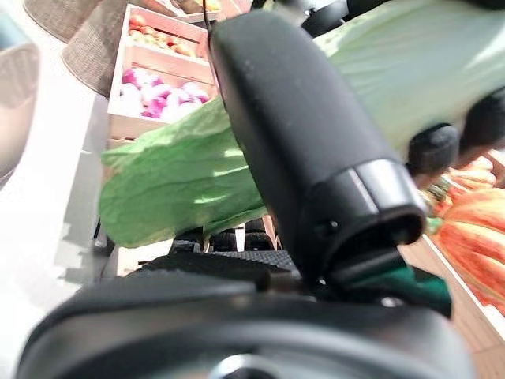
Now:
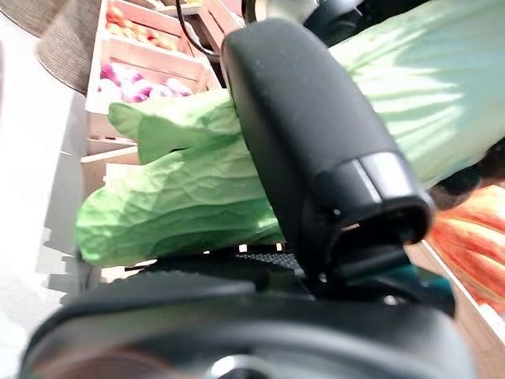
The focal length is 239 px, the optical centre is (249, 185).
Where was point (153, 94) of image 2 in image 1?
[171, 97]
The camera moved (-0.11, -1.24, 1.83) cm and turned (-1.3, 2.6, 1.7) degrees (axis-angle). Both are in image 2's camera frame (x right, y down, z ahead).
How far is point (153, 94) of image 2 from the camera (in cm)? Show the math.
Same point in image 1: (171, 97)
Lens distortion: small
Corrected for the turn = (171, 97) rotated by (1.3, -2.6, -1.7) degrees = (155, 92)
Disparity in x = 155 − 153 = 2 px, too small to triangulate
Depth by eye ≈ 79.1 cm
